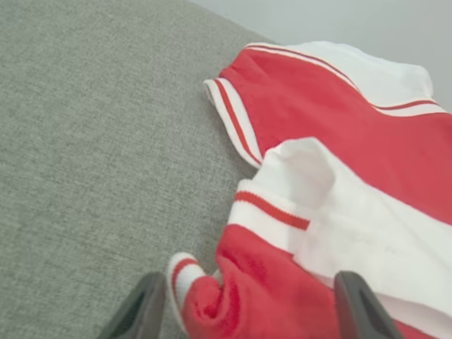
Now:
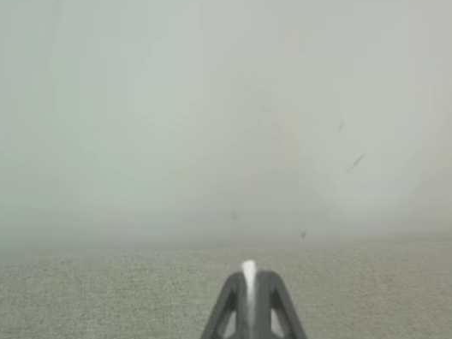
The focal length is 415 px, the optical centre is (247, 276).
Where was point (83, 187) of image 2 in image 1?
[286, 11]
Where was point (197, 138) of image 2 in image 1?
[391, 0]
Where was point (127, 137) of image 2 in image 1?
out of view
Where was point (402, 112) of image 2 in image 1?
out of view
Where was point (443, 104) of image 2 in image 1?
out of view
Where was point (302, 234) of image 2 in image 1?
hidden
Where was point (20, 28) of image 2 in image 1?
out of view
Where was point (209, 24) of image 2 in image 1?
out of view
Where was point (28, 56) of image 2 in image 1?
out of view
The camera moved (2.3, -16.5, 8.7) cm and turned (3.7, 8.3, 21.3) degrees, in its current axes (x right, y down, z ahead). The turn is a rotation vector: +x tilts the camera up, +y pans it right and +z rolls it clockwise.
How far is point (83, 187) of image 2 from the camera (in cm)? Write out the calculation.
In image 1: (286, 11)
Lens distortion: too large to triangulate
Depth by eye: about 37.1 cm
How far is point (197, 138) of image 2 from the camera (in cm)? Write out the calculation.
In image 1: (391, 0)
Lens distortion: too large to triangulate
Depth by eye: about 37.4 cm
